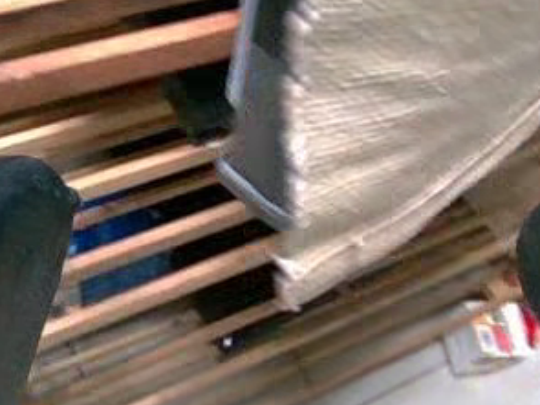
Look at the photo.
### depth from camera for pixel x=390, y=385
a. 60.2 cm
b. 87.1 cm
b

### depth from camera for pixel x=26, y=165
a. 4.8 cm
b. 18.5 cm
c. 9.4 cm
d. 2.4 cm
c

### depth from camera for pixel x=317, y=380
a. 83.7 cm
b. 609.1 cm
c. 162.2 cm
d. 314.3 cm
a

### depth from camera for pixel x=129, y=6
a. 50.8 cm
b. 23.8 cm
b

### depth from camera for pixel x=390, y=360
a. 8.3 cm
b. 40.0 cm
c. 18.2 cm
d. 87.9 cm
d

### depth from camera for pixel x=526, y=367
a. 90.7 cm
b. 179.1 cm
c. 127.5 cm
a

